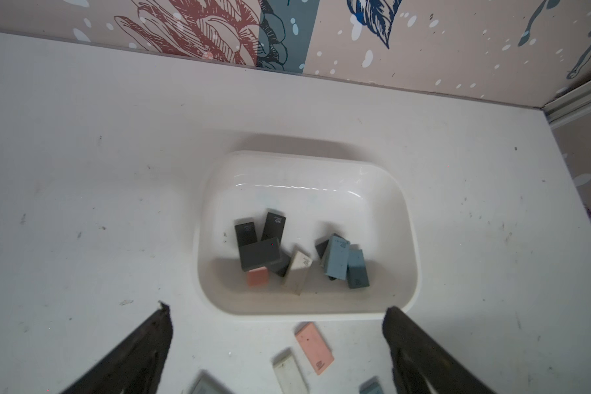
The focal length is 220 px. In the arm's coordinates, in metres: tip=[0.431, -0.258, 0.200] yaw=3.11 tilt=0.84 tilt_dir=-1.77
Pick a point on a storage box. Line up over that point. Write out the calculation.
Storage box: pixel (302, 170)
Spot straight below the gripper: (246, 292)
Error right in the image ≈ 0.063 m
Error up in the image ≈ 0.136 m
Image right, in the arm's axes = (cos(yaw), sin(yaw)) = (cos(3.11), sin(3.11)) = (-1.000, 0.032)
Image up, in the arm's axes = (-sin(yaw), cos(yaw)) = (-0.032, -1.000)
Move = error right × image right + error up × image up = 0.063 × (-1.000, 0.032) + 0.136 × (-0.032, -1.000) = (-0.067, -0.134) m
New position = tip + move = (0.431, -0.258) + (-0.067, -0.134) = (0.364, -0.392) m
Length of the move = √((-0.067)² + (-0.134)²) = 0.150 m
Lined up to begin with (within 0.02 m)? 0.150 ≥ 0.02, so no
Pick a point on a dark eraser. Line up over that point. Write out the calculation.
Dark eraser: pixel (260, 256)
Spot straight below the gripper: (246, 292)
Error right in the image ≈ 0.011 m
Error up in the image ≈ 0.036 m
Image right, in the arm's axes = (cos(yaw), sin(yaw)) = (cos(3.11), sin(3.11)) = (-1.000, 0.032)
Image up, in the arm's axes = (-sin(yaw), cos(yaw)) = (-0.032, -1.000)
Move = error right × image right + error up × image up = 0.011 × (-1.000, 0.032) + 0.036 × (-0.032, -1.000) = (-0.012, -0.036) m
New position = tip + move = (0.431, -0.258) + (-0.012, -0.036) = (0.419, -0.294) m
Length of the move = √((-0.012)² + (-0.036)²) = 0.038 m
Lined up to begin with (within 0.02 m)? 0.038 ≥ 0.02, so no
